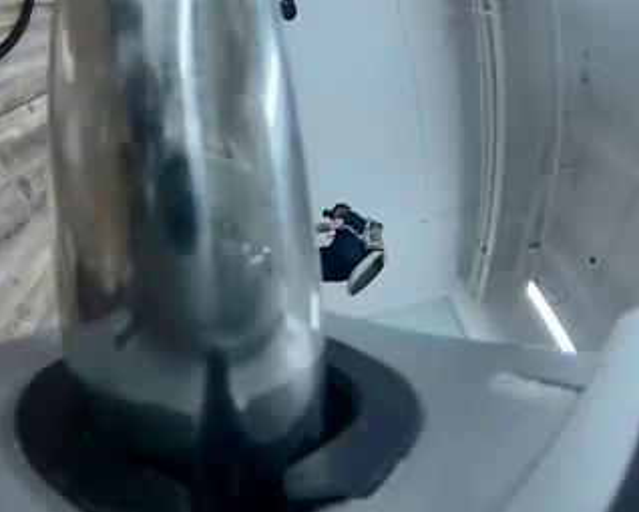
camera-to-pixel x=439, y=117 distance (feet) = 11
farther from viewpoint pixel x=358, y=113 vs pixel x=17, y=45 = pixel x=358, y=113
pixel x=360, y=103 distance from viewpoint (feet) = 10
